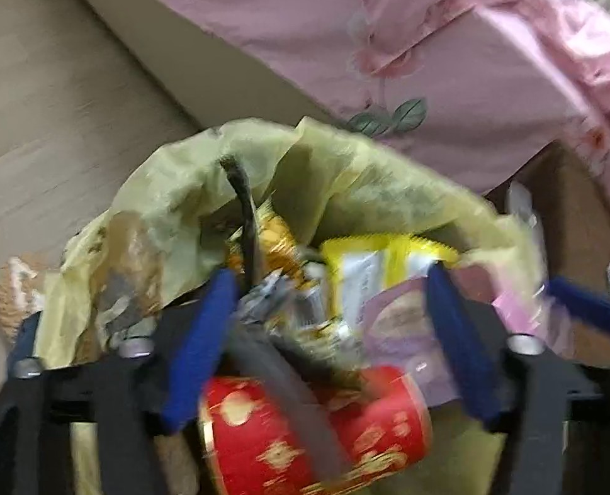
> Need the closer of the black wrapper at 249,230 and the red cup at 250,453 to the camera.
the red cup
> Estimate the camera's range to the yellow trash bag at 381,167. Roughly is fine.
21 centimeters
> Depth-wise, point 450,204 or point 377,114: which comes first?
point 450,204
